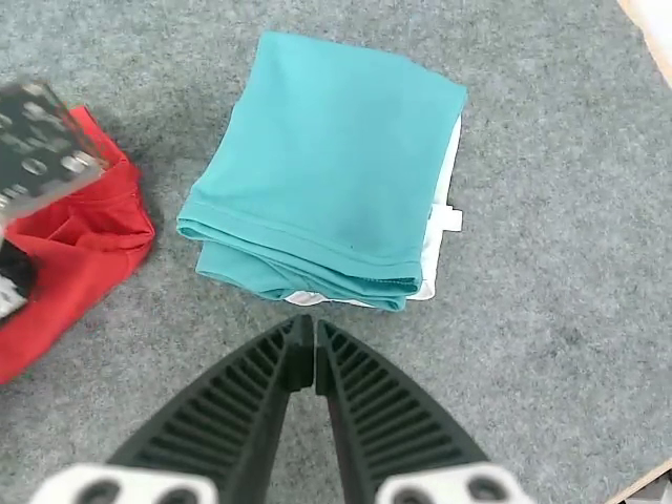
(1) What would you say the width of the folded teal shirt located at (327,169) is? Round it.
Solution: 16 cm
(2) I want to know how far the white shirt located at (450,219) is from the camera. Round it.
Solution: 31 cm
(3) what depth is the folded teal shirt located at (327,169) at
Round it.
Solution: 29 cm
